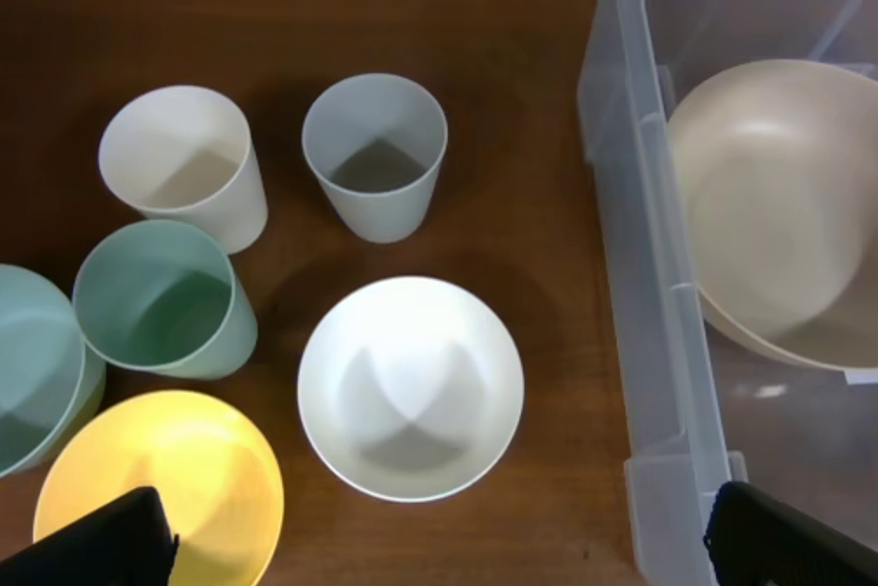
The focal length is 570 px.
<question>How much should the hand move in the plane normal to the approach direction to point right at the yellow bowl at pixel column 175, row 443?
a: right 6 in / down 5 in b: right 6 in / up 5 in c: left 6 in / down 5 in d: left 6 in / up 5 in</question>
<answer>c</answer>
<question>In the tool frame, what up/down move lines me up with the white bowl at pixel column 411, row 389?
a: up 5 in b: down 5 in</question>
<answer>b</answer>
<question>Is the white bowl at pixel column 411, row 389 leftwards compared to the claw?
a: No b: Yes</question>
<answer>b</answer>
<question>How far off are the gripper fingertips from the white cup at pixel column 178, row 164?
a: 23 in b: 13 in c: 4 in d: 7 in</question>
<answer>b</answer>
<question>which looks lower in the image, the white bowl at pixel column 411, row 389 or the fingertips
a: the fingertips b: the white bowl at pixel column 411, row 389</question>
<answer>a</answer>
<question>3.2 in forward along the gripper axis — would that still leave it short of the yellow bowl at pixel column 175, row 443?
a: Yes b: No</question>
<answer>a</answer>
